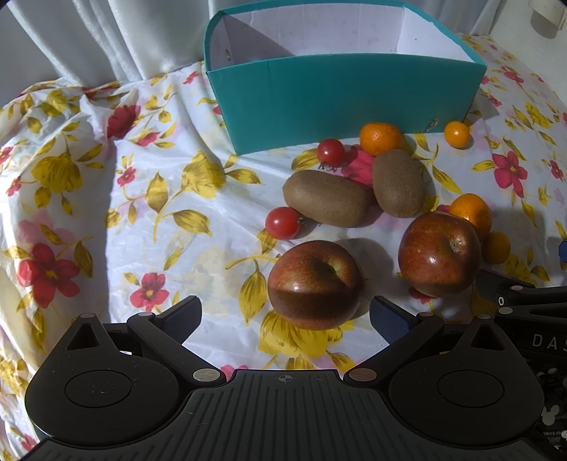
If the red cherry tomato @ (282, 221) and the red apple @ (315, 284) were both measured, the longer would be the red apple.
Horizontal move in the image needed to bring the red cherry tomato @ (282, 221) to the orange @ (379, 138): right.
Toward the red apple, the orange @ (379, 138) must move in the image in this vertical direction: down.
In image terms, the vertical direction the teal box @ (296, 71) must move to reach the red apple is down.
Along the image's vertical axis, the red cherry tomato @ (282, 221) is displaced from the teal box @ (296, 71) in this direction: down.
